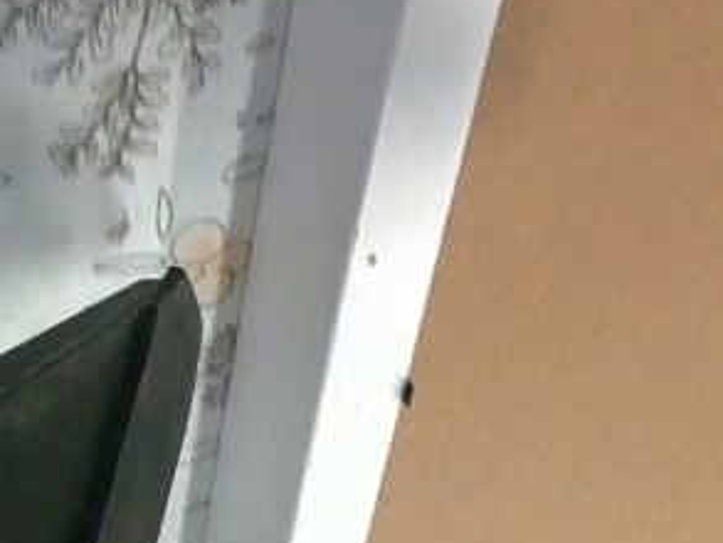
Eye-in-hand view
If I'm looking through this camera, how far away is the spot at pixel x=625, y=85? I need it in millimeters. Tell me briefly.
189 millimeters from the camera.
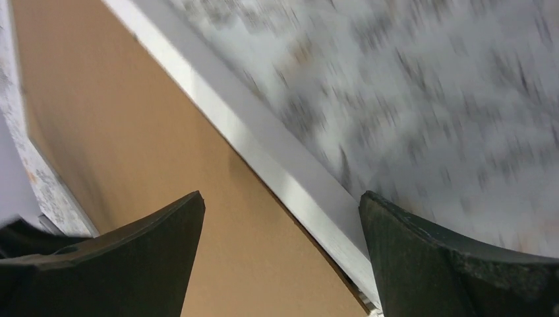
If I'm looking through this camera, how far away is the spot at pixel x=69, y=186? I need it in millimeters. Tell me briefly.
453 millimeters from the camera.
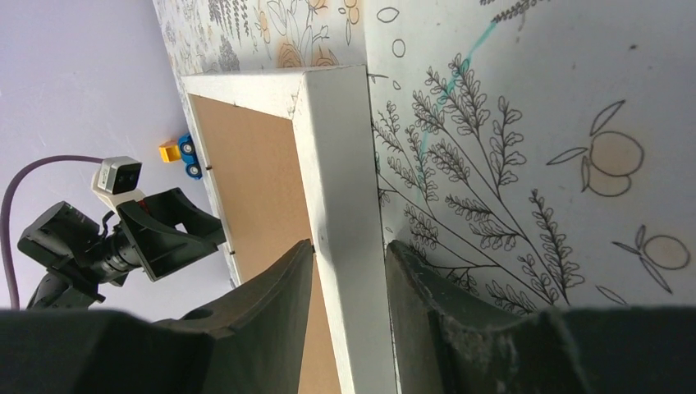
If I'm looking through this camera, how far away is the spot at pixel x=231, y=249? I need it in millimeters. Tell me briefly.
470 millimeters from the camera.
